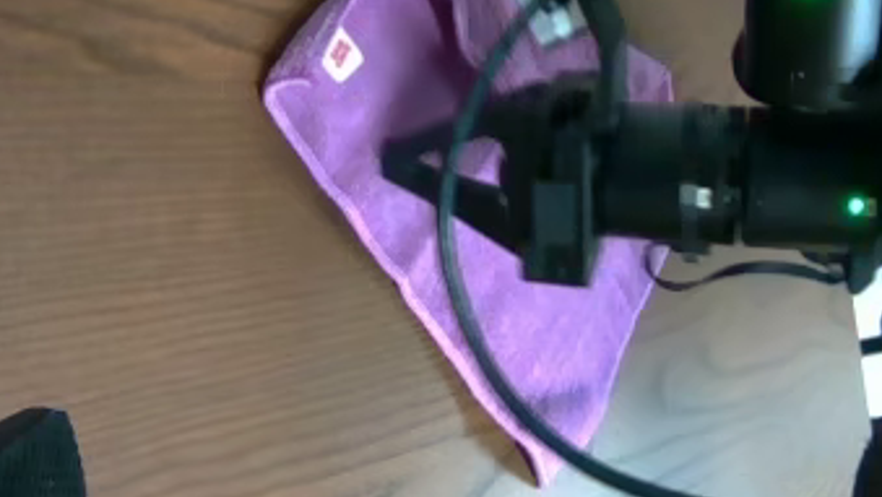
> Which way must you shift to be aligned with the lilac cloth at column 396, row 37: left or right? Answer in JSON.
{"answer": "left"}
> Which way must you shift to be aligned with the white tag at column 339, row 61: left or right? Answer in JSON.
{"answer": "left"}
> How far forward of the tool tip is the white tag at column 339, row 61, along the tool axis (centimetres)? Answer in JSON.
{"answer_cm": 28.5}
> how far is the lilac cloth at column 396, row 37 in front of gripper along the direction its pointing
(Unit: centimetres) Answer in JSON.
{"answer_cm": 31.9}
